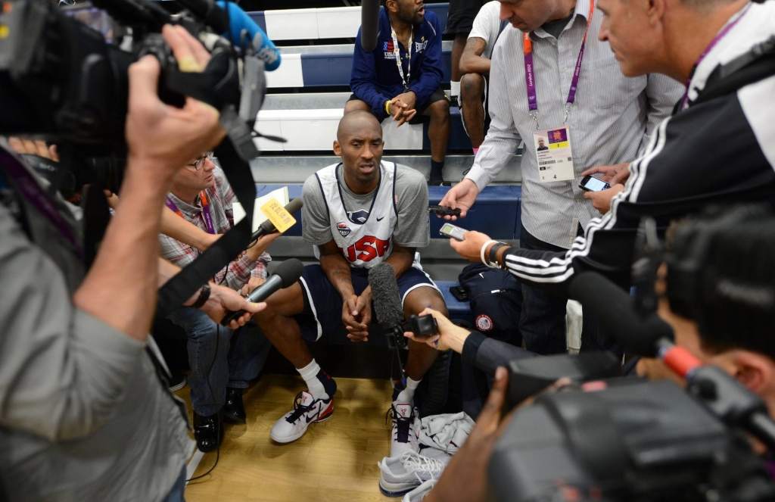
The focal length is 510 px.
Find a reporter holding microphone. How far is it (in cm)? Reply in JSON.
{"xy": [200, 332], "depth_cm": 178.8}
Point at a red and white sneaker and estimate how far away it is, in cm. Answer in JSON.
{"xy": [301, 417], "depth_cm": 188.5}
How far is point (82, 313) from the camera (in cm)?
72.4
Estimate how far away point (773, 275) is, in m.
0.71
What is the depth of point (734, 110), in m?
0.94
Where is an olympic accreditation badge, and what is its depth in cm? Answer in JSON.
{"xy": [553, 155], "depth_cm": 159.0}
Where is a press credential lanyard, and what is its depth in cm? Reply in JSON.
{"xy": [398, 57], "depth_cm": 257.6}
